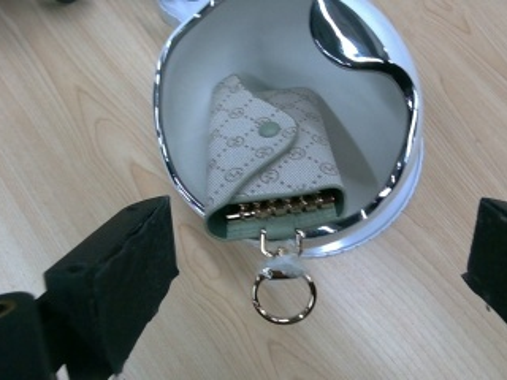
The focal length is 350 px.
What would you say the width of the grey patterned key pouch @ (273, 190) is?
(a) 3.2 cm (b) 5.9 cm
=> b
